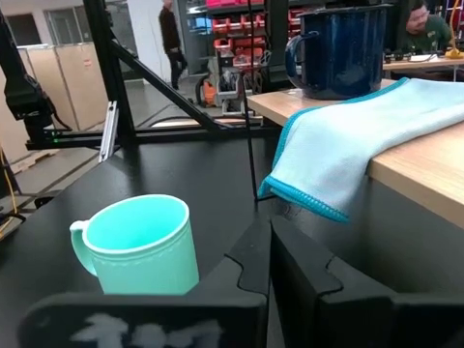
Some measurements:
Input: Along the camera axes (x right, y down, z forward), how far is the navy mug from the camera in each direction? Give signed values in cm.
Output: [10.5, -13.7, 31.0]
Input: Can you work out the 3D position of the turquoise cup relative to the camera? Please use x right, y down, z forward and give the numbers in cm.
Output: [-8.2, 5.8, 22.5]
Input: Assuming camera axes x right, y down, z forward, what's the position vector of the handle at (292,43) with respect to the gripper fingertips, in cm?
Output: [4.6, -15.3, 21.0]
